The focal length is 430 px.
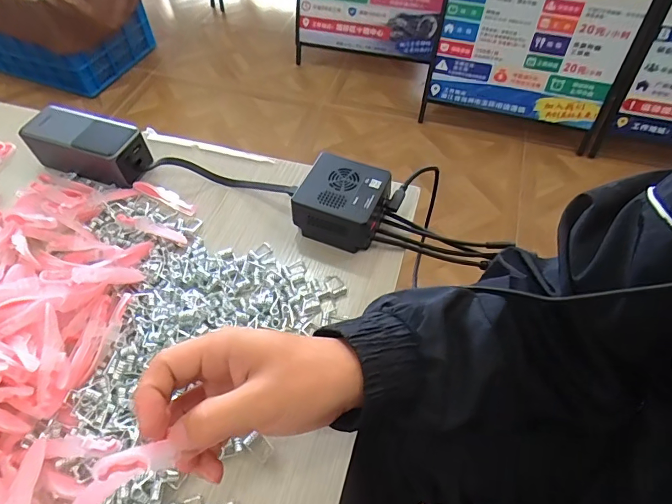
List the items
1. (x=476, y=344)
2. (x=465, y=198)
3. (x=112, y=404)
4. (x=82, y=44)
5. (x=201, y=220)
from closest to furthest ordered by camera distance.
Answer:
(x=476, y=344)
(x=112, y=404)
(x=201, y=220)
(x=465, y=198)
(x=82, y=44)

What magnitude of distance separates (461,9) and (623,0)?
527mm

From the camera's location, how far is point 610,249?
0.300 meters

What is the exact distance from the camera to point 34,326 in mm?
352

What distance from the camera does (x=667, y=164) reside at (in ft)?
5.165

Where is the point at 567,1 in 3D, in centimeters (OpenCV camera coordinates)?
(81.6, -88.5, 153.8)

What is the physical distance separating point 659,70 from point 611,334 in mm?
1639

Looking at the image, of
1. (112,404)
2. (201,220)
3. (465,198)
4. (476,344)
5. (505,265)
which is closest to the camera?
(476,344)

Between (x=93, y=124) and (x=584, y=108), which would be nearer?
(x=93, y=124)

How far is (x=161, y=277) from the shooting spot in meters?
0.396

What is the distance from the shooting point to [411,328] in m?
0.291

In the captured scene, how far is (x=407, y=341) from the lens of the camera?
0.285 m

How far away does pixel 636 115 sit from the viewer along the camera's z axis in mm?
1545

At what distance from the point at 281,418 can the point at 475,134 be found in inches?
63.96

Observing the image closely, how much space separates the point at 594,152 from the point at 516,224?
1.640 feet

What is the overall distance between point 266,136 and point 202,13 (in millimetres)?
774

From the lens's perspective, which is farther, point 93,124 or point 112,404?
point 93,124

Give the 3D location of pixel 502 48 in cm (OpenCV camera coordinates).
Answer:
(61.0, -74.6, 159.0)

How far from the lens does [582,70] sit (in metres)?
1.546

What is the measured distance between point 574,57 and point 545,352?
157.9cm

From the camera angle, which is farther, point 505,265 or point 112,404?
point 505,265

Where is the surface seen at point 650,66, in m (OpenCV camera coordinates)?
(1.074, -0.632, 1.493)

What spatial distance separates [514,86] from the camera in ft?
5.185
